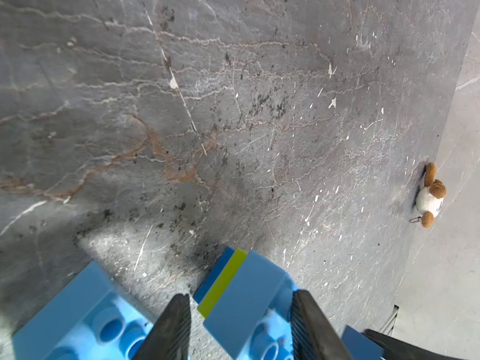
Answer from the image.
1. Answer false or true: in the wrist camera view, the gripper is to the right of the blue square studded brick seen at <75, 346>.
true
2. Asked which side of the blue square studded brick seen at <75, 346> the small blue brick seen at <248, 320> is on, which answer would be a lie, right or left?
left
